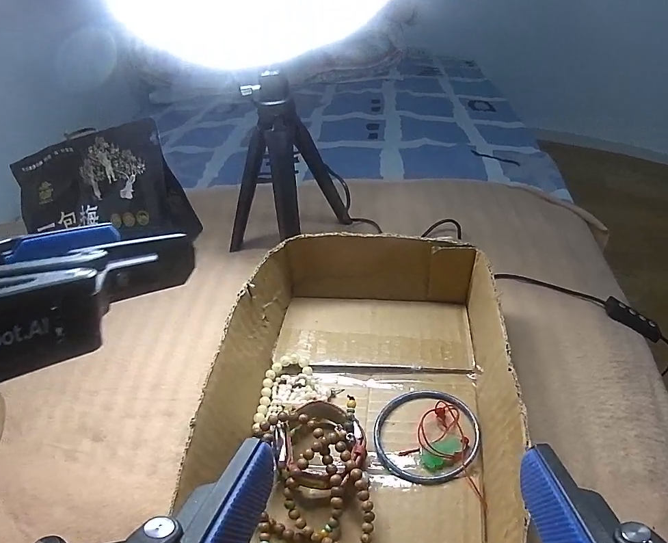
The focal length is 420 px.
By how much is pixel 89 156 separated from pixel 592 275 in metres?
0.560

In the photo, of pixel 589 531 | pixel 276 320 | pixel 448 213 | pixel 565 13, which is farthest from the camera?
pixel 565 13

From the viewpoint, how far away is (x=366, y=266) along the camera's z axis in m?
0.353

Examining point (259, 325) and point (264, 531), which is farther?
point (259, 325)

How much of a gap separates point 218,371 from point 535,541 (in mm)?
226

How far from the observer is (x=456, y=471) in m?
0.230

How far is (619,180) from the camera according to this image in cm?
129.3

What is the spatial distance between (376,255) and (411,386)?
0.367 ft

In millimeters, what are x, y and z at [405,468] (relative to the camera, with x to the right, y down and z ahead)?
(43, 123, 241)

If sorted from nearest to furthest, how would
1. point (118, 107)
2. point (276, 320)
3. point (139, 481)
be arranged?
point (139, 481) → point (276, 320) → point (118, 107)

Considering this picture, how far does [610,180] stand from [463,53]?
2.377ft

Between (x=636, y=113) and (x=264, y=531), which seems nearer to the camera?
(x=264, y=531)

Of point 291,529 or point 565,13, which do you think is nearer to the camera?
point 291,529

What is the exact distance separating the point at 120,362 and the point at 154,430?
8.9cm

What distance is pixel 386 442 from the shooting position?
259 mm

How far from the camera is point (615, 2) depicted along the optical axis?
1097 millimetres

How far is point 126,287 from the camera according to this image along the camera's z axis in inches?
5.04

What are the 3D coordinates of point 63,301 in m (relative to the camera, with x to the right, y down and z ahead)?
(-0.063, 0.004, 0.083)

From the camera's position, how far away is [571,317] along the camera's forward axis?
340 mm

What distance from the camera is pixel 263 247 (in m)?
0.453

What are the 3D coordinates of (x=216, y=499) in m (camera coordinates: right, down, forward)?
(-0.029, 0.051, 0.085)

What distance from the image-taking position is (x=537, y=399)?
278mm

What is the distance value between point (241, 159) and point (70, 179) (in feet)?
1.025
